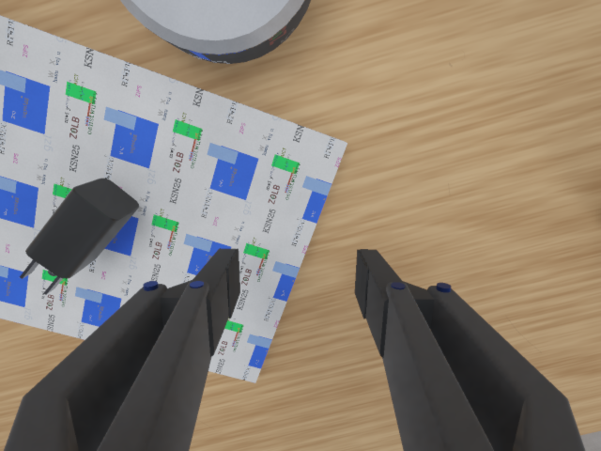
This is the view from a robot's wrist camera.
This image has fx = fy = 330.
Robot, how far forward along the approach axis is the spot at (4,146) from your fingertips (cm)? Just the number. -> 2
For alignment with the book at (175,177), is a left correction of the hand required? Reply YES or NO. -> YES.
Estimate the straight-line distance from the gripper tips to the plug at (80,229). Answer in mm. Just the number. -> 97
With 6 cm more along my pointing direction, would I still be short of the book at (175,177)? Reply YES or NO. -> NO.
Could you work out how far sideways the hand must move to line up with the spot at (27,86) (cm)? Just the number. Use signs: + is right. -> -12
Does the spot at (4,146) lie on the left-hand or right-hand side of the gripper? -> left
